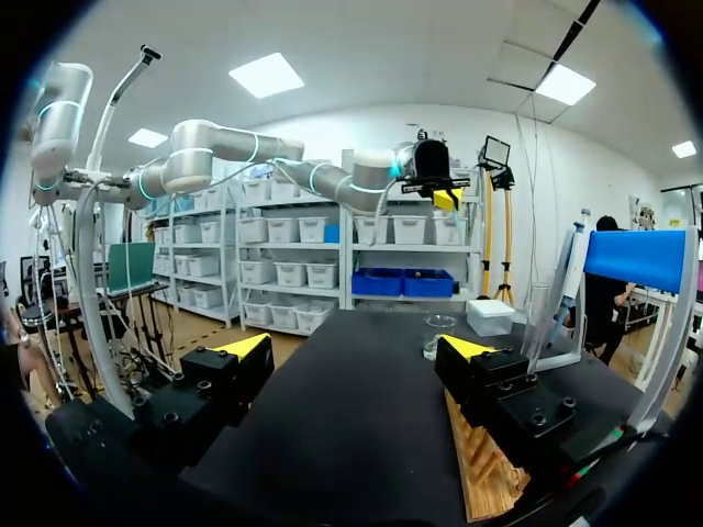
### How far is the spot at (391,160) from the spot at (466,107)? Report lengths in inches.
~98.9 in

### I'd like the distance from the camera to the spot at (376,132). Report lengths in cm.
~234.0 cm

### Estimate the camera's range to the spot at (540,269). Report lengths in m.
~2.070 m

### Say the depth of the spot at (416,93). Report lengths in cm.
~201.3 cm

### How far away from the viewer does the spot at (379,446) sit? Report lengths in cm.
~21.0 cm

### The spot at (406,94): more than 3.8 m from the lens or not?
No

